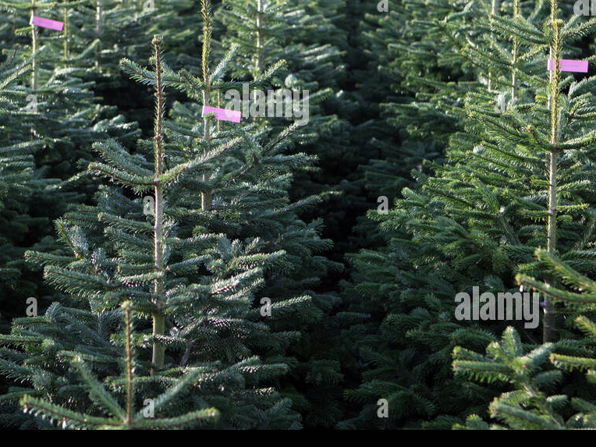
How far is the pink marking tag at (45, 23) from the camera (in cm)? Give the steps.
Edge pixels: (30, 20), (63, 27)
Physical size ~ 32.4 cm
Apparent size = sqrt((63 - 30)**2 + (27 - 20)**2) = 34 px
Focal length ~ 880 px
Distance from the camera = focal length * physical size / apparent size = 880 * 32.4 / 34 = 838.6 cm
